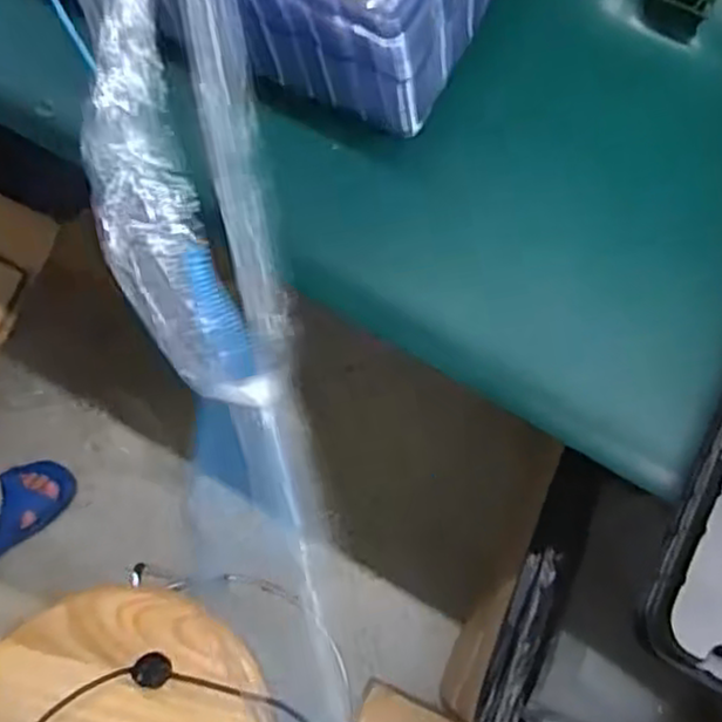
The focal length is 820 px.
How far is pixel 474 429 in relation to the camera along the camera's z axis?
4.532ft

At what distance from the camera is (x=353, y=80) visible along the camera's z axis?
53.9 centimetres

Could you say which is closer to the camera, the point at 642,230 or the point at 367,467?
the point at 642,230

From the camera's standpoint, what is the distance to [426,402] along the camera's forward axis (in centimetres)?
140.4

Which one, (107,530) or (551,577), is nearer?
(551,577)

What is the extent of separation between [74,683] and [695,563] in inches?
21.41

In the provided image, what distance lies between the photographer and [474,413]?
1.388 m

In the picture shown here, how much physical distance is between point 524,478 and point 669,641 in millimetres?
897

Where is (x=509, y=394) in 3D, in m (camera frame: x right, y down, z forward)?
(0.098, 0.022, 0.535)

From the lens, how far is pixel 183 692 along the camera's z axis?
748 millimetres

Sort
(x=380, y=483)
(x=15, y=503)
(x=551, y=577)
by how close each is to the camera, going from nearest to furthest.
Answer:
(x=551, y=577)
(x=15, y=503)
(x=380, y=483)

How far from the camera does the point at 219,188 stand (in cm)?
26.8

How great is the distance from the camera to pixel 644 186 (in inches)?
23.18

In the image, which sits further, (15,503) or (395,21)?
(15,503)

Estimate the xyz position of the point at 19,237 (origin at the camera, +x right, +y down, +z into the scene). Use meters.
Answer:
(-0.428, -0.156, 1.079)

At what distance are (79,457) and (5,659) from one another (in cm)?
56.3

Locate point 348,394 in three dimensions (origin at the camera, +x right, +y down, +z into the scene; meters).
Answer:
(-0.019, 0.058, 1.429)

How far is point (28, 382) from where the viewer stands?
130.5 cm

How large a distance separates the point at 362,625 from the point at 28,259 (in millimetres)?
636

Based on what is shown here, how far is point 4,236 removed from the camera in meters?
1.087

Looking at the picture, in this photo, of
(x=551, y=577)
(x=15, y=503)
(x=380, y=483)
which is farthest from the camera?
(x=380, y=483)

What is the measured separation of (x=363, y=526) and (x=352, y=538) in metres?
0.028
